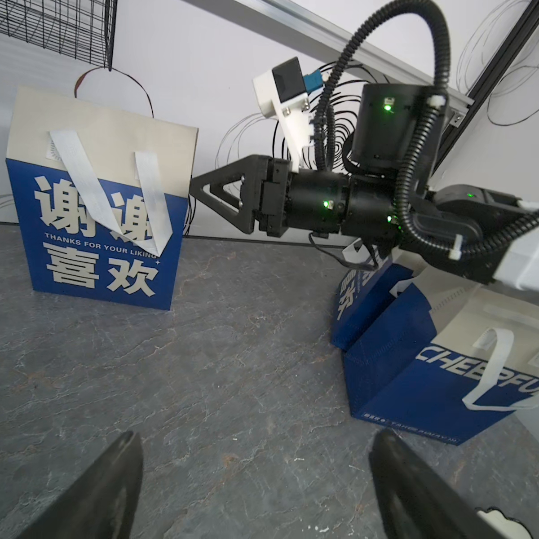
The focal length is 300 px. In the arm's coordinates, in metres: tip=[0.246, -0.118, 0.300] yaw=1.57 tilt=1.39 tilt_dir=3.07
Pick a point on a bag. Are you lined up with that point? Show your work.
Bag: pixel (463, 354)
Spot straight below the gripper: below the picture
Offset right in the picture ≈ 0.316 m
Offset up in the picture ≈ 0.190 m
Picture right, in the arm's axes = (cos(yaw), sin(yaw)) = (cos(1.57), sin(1.57)) = (0.001, 1.000)
Picture up, in the arm's axes = (-sin(yaw), cos(yaw)) = (-1.000, 0.001)
Move = offset right × picture right + offset up × picture up = 0.316 × (0.001, 1.000) + 0.190 × (-1.000, 0.001) = (-0.190, 0.316) m
Target = tip + move = (0.246, -0.118) + (-0.190, 0.316) = (0.056, 0.198) m
Distance to move = √((-0.190)² + 0.316²) = 0.369 m
Lined up (within 0.02 m)? 0.369 ≥ 0.02, so no
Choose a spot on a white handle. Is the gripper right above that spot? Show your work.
White handle: pixel (496, 335)
Spot straight below the gripper: below the picture
Offset right in the picture ≈ 0.330 m
Offset up in the picture ≈ 0.192 m
Picture right, in the arm's axes = (cos(yaw), sin(yaw)) = (cos(1.57), sin(1.57)) = (0.001, 1.000)
Picture up, in the arm's axes = (-sin(yaw), cos(yaw)) = (-1.000, 0.001)
Move = offset right × picture right + offset up × picture up = 0.330 × (0.001, 1.000) + 0.192 × (-1.000, 0.001) = (-0.192, 0.330) m
Target = tip + move = (0.246, -0.118) + (-0.192, 0.330) = (0.054, 0.212) m
Distance to move = √((-0.192)² + 0.330²) = 0.382 m
Lined up (within 0.02 m)? 0.382 ≥ 0.02, so no
